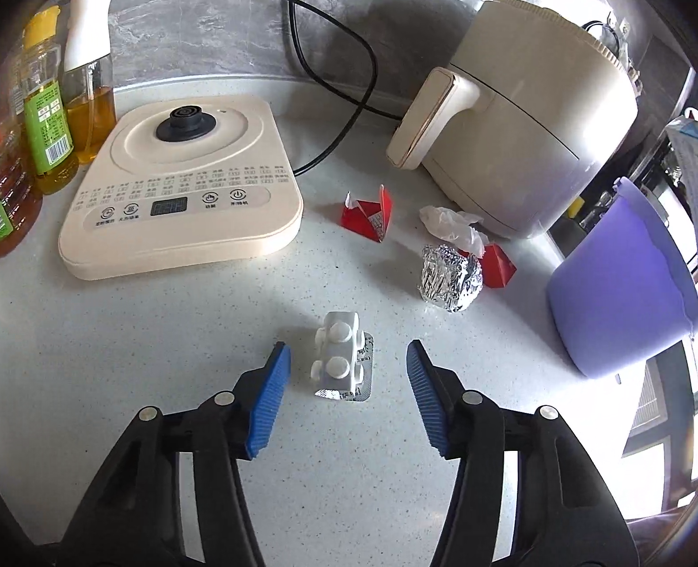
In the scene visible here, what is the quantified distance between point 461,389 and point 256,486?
0.10 m

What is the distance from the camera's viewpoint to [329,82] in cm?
27.2

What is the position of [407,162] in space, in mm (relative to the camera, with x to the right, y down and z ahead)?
(55, -114, 234)

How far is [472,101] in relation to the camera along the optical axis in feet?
0.61

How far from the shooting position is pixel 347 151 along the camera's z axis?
0.27 m

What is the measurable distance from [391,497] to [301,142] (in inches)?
12.12

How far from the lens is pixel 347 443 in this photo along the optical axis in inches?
4.81

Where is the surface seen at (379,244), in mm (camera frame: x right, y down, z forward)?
(23, -30, 206)

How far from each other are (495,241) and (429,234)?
0.320 ft

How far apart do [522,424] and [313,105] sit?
0.35 metres

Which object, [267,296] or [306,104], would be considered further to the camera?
[306,104]

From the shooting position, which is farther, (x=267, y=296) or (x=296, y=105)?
(x=296, y=105)

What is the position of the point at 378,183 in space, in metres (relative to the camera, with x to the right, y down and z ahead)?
(0.029, -0.098, 0.253)

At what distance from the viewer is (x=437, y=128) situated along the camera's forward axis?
20.6cm

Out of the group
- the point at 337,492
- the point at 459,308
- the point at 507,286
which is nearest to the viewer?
the point at 337,492

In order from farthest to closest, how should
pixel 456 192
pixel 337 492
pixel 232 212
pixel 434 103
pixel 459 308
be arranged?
pixel 456 192 > pixel 434 103 > pixel 459 308 > pixel 232 212 > pixel 337 492

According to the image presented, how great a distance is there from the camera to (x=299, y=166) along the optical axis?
0.756 feet

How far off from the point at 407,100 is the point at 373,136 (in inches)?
3.64

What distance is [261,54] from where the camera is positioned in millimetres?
212

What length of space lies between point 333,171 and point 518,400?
0.845ft

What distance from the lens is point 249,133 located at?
194mm

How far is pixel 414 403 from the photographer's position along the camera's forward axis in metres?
0.14

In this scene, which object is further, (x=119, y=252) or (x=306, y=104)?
(x=306, y=104)
